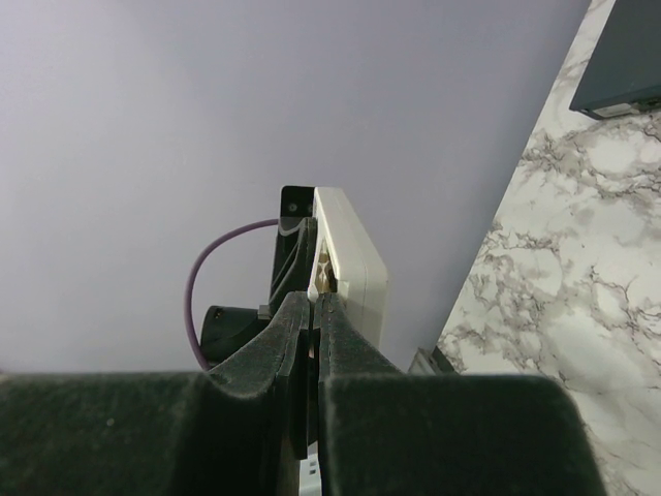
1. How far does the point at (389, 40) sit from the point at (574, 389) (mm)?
555 mm.
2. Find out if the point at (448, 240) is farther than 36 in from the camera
No.
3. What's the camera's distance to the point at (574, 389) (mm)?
407 mm.
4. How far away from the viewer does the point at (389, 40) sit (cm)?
64.6 cm.
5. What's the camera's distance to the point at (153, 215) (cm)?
66.9 cm.
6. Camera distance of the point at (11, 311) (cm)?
68.3 cm.
